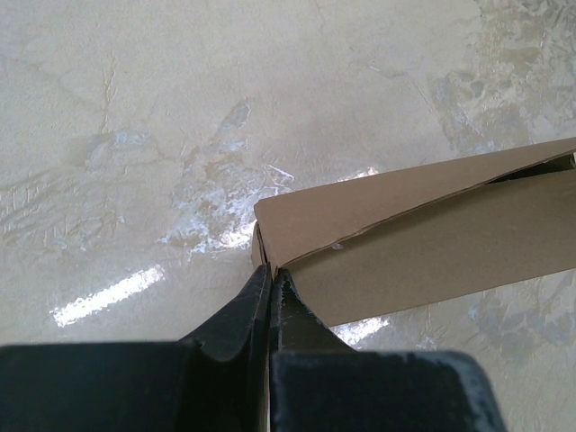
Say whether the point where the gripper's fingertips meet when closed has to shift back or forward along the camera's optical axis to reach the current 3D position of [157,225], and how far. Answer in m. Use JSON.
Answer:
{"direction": "forward", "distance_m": 0.089}

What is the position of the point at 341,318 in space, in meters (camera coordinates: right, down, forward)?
(0.021, 0.044, 0.155)

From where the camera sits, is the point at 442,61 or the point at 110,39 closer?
the point at 110,39

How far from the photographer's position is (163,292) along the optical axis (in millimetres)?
231

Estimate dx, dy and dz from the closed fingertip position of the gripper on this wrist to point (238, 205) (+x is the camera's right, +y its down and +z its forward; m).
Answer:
(-0.031, -0.034, 0.098)

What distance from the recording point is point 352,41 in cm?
27.9

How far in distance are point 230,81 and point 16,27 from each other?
0.505ft

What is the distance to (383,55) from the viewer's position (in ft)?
0.921

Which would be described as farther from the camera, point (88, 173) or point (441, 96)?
point (441, 96)

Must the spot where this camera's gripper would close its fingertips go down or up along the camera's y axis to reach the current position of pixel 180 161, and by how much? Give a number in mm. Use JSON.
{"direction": "up", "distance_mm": 65}

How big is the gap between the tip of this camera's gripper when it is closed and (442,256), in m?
0.079

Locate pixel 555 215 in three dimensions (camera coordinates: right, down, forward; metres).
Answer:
(0.128, -0.002, 0.169)

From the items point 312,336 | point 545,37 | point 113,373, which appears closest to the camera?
point 113,373

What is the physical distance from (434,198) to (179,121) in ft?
0.602

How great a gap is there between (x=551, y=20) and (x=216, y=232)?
1.124 feet

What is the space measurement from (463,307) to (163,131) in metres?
0.252

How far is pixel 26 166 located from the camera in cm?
23.3

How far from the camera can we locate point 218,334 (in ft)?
0.264

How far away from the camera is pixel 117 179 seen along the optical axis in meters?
0.239

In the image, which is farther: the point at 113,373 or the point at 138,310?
the point at 138,310

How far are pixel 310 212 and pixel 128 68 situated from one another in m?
0.195

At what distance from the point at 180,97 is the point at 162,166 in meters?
0.053

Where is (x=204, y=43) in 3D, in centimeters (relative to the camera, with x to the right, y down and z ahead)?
(-6.7, -13.2, 26.3)

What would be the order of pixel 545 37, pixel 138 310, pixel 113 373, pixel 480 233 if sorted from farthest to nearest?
pixel 545 37
pixel 138 310
pixel 480 233
pixel 113 373

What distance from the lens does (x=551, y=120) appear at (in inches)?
11.45

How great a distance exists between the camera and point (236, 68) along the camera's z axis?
263 mm

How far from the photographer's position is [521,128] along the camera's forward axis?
28.6 centimetres
